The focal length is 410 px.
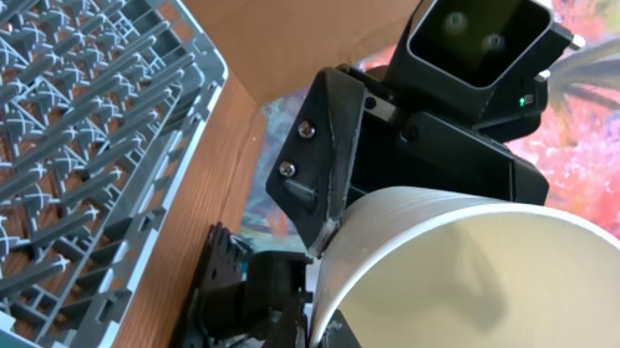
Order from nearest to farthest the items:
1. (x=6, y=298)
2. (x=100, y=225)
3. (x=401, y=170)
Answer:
(x=401, y=170), (x=6, y=298), (x=100, y=225)

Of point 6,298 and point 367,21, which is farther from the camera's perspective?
point 367,21

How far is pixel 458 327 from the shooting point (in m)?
0.139

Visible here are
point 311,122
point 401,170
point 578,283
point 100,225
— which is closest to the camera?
point 578,283

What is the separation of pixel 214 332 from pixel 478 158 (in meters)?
0.399

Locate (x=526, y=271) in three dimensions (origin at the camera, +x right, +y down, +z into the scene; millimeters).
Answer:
(67, 30, 123)

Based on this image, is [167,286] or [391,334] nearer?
[391,334]

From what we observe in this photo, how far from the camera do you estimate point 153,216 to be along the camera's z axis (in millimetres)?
401

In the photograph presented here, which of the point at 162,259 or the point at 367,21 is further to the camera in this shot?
the point at 367,21

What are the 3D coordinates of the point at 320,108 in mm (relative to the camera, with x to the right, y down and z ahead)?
(4, -27, 170)

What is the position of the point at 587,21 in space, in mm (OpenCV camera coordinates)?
(574, -316, 834)

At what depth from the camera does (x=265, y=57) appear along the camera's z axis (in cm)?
87.7

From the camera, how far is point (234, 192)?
0.707 meters

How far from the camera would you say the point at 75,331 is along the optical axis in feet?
1.056

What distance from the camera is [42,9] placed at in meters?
0.448

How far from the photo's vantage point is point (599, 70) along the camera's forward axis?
34.83 inches

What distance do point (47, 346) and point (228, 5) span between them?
710 mm

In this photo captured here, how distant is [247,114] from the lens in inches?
33.72

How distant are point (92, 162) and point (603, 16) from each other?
0.976 metres

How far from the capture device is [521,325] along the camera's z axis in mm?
127

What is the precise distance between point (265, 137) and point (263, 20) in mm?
242

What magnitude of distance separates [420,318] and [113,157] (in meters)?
0.412

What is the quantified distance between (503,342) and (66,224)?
0.377 m
